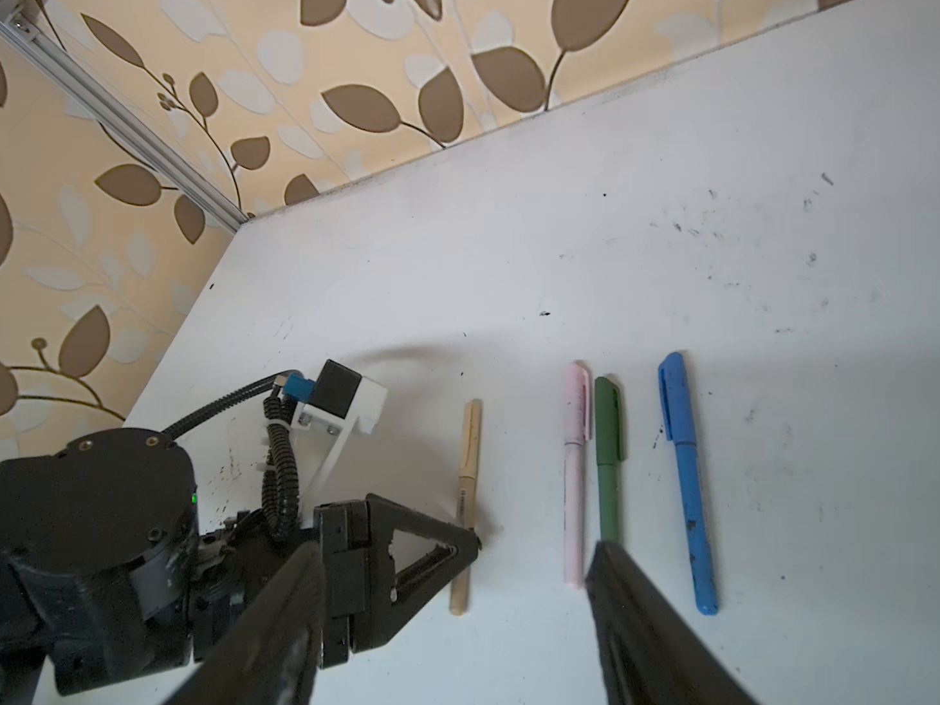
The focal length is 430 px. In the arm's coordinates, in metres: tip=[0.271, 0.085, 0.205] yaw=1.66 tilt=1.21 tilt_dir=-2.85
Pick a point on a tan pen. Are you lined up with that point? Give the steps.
Tan pen: pixel (466, 507)
Going straight down, the gripper lands at: (629, 646)
Error right in the image ≈ -0.095 m
Error up in the image ≈ 0.083 m
Image right, in the arm's axes = (cos(yaw), sin(yaw)) = (cos(1.66), sin(1.66)) = (-0.089, 0.996)
Image up, in the arm's axes = (-sin(yaw), cos(yaw)) = (-0.996, -0.089)
Move = error right × image right + error up × image up = -0.095 × (-0.089, 0.996) + 0.083 × (-0.996, -0.089) = (-0.074, -0.102) m
New position = tip + move = (0.271, 0.085) + (-0.074, -0.102) = (0.197, -0.017) m
Length of the move = √((-0.074)² + (-0.102)²) = 0.126 m
Lined up (within 0.02 m)? 0.126 ≥ 0.02, so no
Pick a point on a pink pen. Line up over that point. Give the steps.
Pink pen: pixel (578, 375)
Going straight down, the gripper lands at: (629, 646)
Error right in the image ≈ 0.004 m
Error up in the image ≈ 0.151 m
Image right, in the arm's axes = (cos(yaw), sin(yaw)) = (cos(1.66), sin(1.66)) = (-0.089, 0.996)
Image up, in the arm's axes = (-sin(yaw), cos(yaw)) = (-0.996, -0.089)
Move = error right × image right + error up × image up = 0.004 × (-0.089, 0.996) + 0.151 × (-0.996, -0.089) = (-0.151, -0.009) m
New position = tip + move = (0.271, 0.085) + (-0.151, -0.009) = (0.120, 0.076) m
Length of the move = √((-0.151)² + (-0.009)²) = 0.151 m
Lined up before moving (within 0.02 m)? 0.151 ≥ 0.02, so no
